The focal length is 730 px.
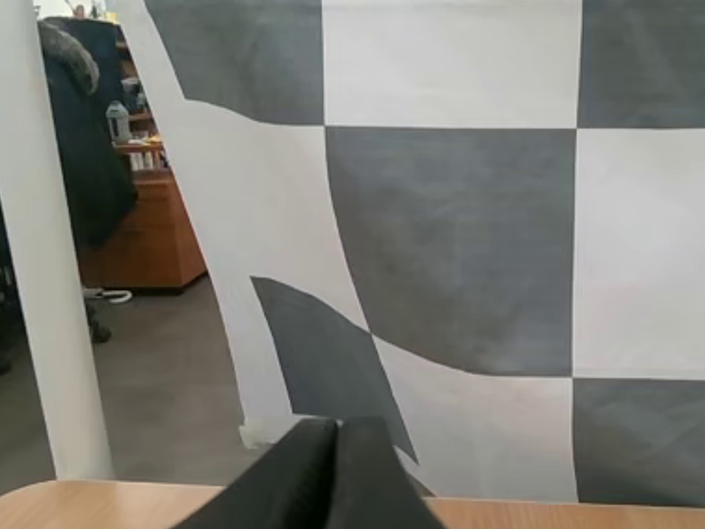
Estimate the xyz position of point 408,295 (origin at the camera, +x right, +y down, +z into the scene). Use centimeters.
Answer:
(3.7, 2.0, 46.8)

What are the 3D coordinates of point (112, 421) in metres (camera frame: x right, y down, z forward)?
(-0.728, 0.483, 2.263)

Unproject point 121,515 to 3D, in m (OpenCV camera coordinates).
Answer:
(-0.146, 0.159, 0.465)

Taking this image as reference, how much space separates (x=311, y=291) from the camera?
0.492m

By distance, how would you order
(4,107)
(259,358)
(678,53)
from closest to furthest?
(678,53) < (4,107) < (259,358)

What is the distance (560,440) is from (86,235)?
279.2cm

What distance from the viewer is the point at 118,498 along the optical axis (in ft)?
1.586

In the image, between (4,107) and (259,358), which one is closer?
(4,107)

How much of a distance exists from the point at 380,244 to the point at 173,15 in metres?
0.189

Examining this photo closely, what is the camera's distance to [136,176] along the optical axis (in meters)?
3.320

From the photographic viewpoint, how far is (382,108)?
451 mm

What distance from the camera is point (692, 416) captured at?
42.7 cm

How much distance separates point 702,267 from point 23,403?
2433mm

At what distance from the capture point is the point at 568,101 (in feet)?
1.426

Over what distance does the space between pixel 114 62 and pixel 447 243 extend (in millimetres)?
3047

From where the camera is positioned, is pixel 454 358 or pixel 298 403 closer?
pixel 454 358

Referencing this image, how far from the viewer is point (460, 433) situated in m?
0.471

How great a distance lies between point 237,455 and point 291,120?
166.1 cm

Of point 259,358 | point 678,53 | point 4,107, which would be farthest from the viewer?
point 259,358

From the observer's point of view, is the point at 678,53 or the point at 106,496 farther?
the point at 106,496

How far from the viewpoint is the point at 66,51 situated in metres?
2.897

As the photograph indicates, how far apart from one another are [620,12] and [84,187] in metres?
2.768

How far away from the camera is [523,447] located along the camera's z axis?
0.457 meters
